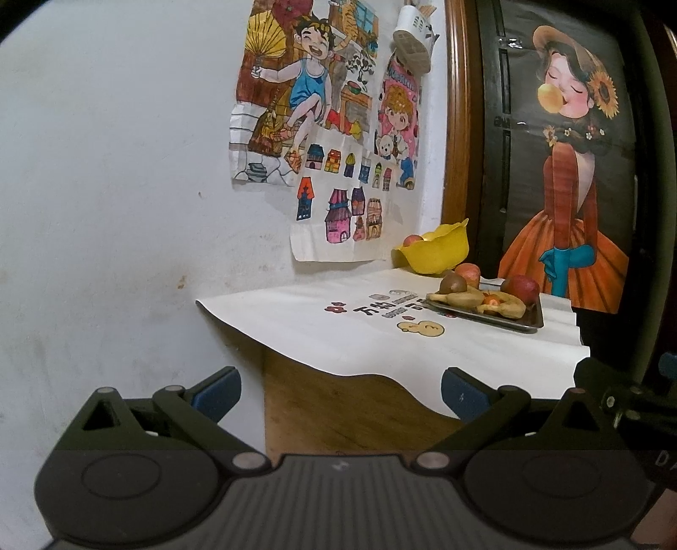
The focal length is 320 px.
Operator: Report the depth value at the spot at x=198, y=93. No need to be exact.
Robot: 329 millimeters
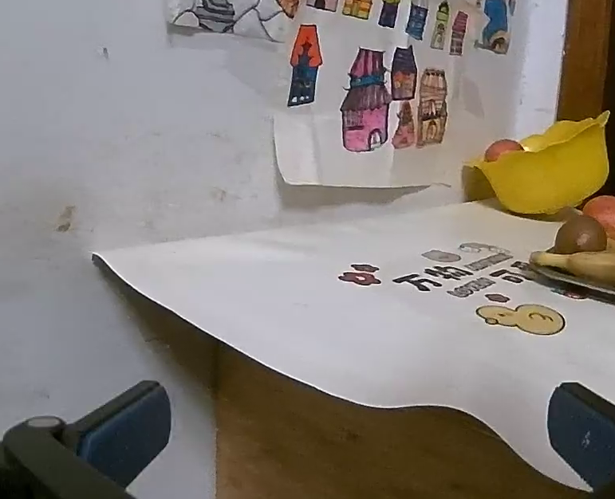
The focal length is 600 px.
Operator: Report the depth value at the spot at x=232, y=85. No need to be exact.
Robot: 487 millimeters
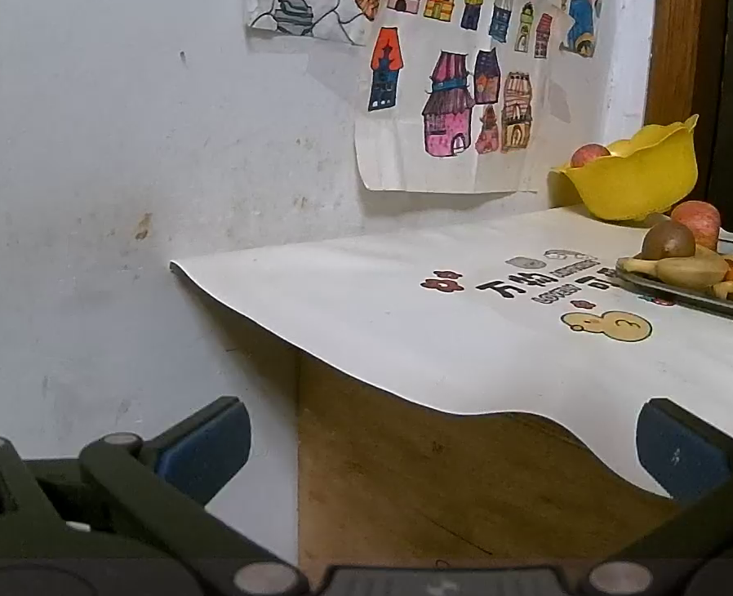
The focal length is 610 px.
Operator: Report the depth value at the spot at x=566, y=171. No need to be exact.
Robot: 778 millimeters
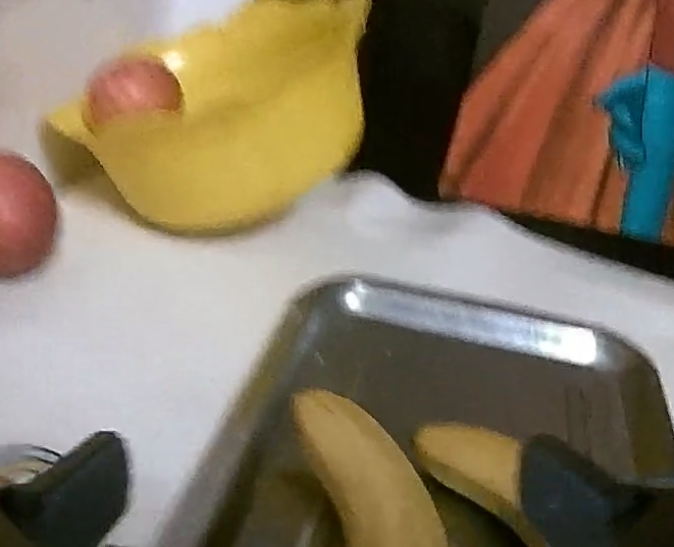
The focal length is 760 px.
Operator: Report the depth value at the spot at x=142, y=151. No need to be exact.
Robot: 416 millimeters
